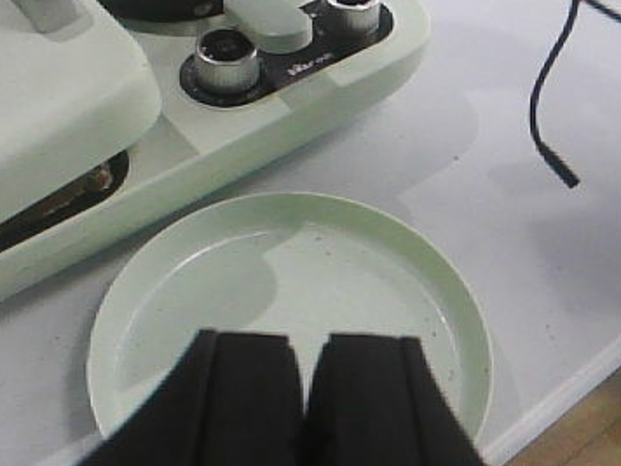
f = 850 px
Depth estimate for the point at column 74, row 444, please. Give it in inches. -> Somewhere near 15.2 in.
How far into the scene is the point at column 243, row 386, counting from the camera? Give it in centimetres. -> Maybe 10.0 cm.
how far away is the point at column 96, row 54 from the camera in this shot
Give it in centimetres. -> Close to 37.1 cm.
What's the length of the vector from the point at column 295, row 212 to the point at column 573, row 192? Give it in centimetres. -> I'd say 16.3 cm.
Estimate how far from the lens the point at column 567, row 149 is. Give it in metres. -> About 0.514 m.
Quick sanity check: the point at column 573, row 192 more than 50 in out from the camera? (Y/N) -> N.
